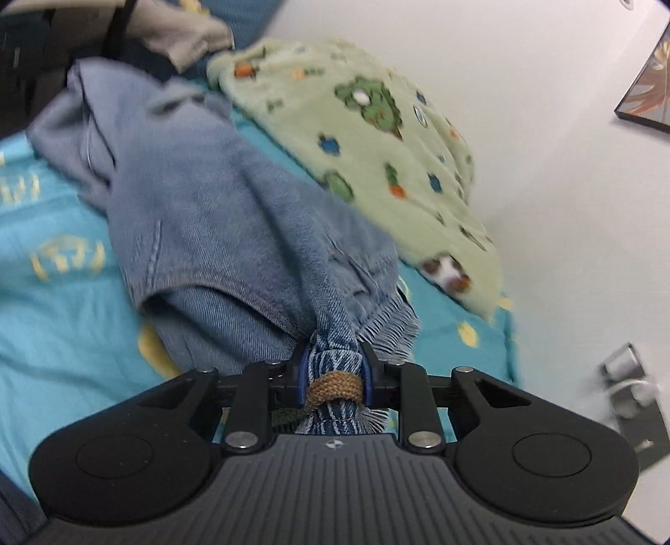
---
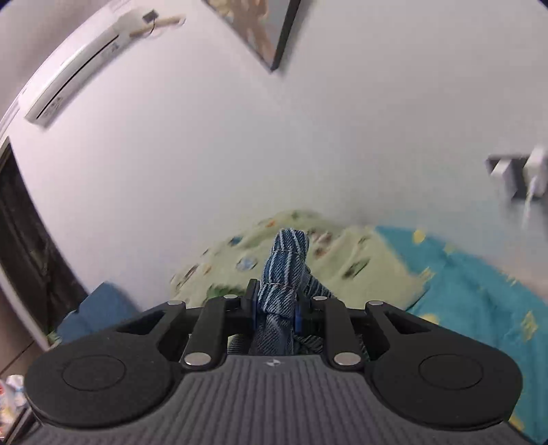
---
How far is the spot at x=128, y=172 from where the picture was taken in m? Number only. 1.111
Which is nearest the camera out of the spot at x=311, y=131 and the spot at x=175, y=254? spot at x=311, y=131
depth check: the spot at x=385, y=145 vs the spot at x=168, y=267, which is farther spot at x=168, y=267
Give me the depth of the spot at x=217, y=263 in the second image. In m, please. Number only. 0.920
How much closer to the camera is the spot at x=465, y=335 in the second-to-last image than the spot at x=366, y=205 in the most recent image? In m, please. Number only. 0.520
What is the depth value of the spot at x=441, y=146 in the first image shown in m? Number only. 0.839
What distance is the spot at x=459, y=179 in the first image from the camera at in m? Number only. 0.978
